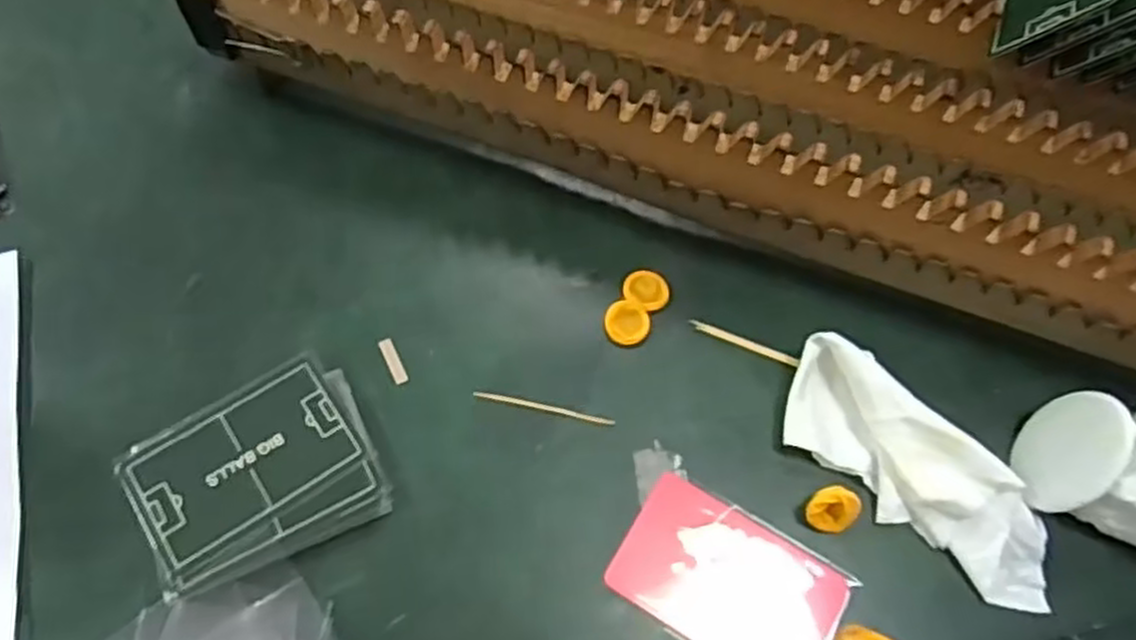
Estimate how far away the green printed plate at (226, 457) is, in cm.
31.9
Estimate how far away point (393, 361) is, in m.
0.344
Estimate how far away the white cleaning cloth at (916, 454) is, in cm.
32.3
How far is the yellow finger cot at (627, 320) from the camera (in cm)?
35.7
